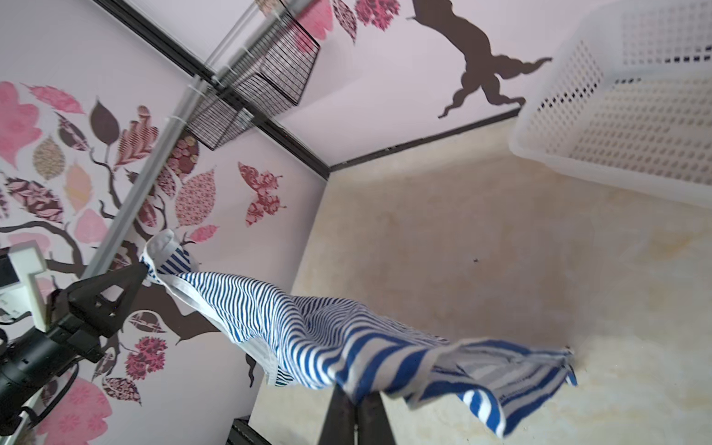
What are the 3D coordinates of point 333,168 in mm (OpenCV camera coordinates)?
(-79, -174, 1062)

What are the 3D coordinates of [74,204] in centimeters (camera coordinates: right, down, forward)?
(-57.2, -3.5, 63.0)

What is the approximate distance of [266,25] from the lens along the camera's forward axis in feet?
2.067

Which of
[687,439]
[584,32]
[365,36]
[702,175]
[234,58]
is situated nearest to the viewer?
[687,439]

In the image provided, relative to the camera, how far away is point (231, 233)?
0.863 m

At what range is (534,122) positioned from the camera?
19.26 inches

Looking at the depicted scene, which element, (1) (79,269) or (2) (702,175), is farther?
(1) (79,269)

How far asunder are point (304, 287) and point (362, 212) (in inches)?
9.96

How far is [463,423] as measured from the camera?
0.461m

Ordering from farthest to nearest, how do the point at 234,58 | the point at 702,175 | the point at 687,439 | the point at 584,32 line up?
1. the point at 234,58
2. the point at 584,32
3. the point at 702,175
4. the point at 687,439

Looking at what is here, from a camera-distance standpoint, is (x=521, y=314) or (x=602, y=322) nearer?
(x=602, y=322)

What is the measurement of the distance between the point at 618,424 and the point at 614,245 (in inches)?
8.08

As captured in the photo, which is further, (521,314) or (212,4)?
(212,4)

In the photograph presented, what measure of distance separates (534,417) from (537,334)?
0.098 meters

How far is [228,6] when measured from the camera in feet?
2.080

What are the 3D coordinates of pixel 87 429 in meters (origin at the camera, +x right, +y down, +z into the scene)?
(-0.537, 0.387, 0.629)

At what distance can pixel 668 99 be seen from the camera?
17.62 inches

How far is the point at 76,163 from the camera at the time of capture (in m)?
0.637

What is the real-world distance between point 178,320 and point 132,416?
0.643 ft

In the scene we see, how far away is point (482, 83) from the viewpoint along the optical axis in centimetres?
64.5

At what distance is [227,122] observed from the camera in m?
0.850

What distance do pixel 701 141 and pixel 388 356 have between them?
1.826 ft

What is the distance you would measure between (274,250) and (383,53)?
59.6cm
